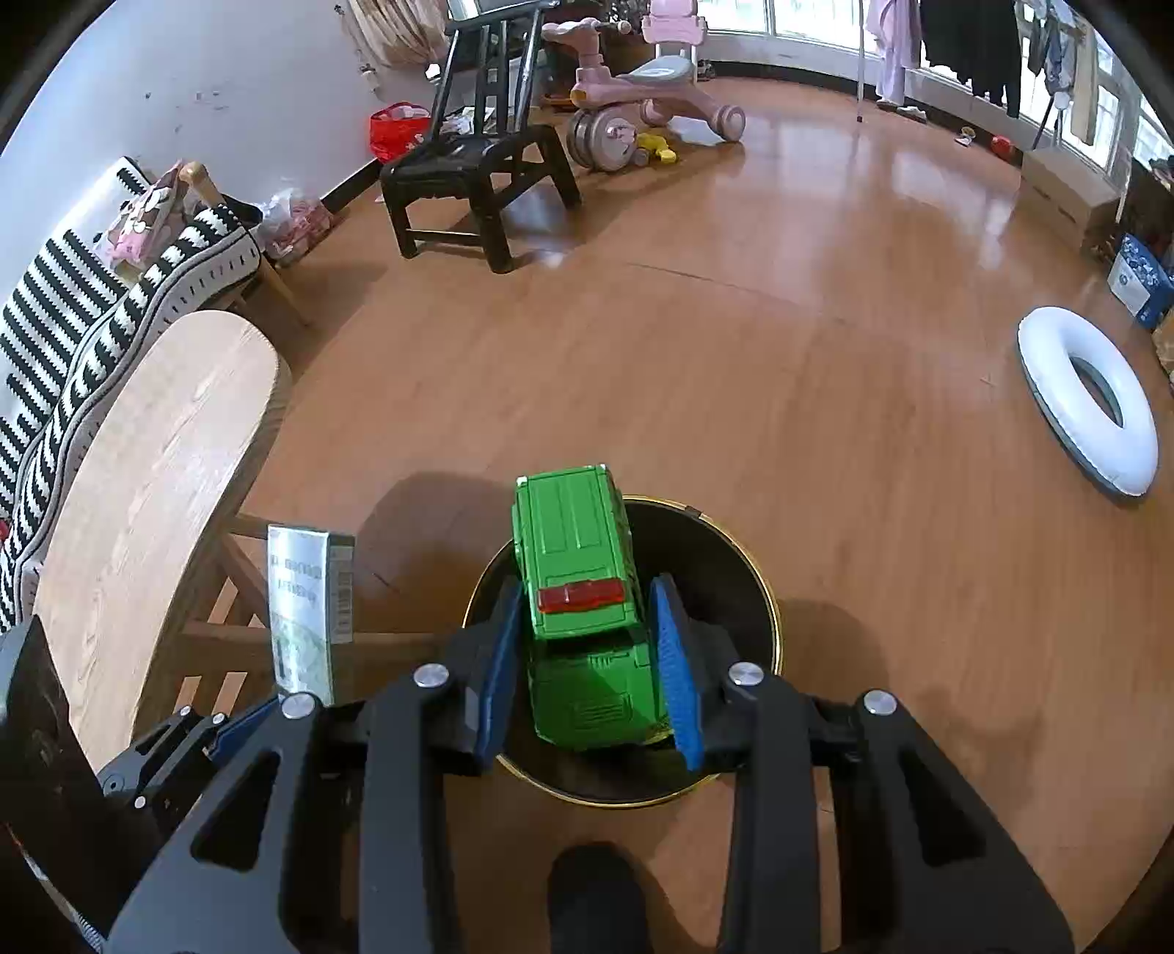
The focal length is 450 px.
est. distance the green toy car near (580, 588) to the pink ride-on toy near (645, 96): 1513 mm
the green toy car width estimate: 27 mm
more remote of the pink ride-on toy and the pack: the pink ride-on toy
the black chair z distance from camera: 771 mm
